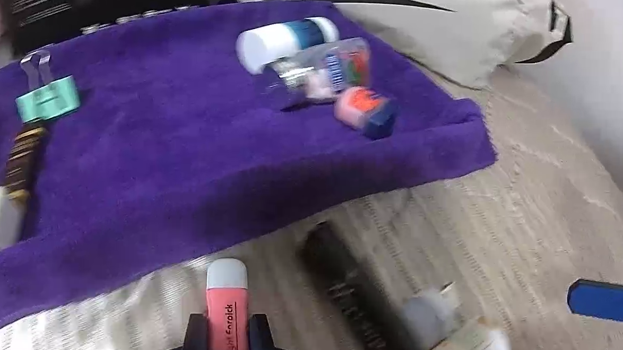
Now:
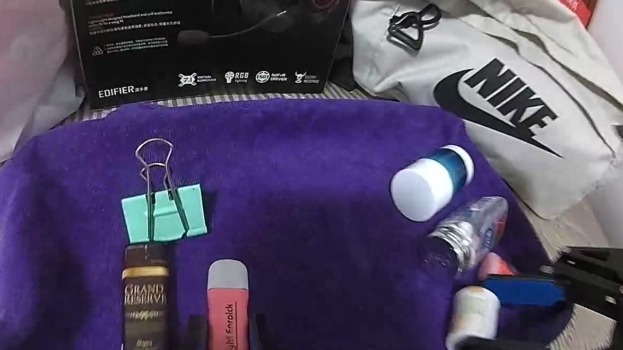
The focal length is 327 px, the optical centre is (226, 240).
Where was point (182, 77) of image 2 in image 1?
[85, 29]
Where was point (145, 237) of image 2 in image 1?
[32, 117]
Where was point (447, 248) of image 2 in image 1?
[276, 76]
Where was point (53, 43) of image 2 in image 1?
out of view
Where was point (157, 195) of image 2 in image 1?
[42, 89]
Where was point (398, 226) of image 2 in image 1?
[247, 82]
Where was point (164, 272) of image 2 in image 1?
[38, 131]
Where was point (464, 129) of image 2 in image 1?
[336, 10]
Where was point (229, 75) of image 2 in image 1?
[122, 20]
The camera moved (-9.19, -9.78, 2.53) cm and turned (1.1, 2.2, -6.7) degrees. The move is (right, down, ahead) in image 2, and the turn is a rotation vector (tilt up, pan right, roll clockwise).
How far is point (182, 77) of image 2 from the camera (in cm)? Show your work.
Same point in image 1: (85, 29)
Lens distortion: too large to triangulate
Depth ≈ 23.3 cm
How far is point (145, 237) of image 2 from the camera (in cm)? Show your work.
Same point in image 1: (32, 117)
Lens distortion: too large to triangulate
Depth ≈ 16.4 cm
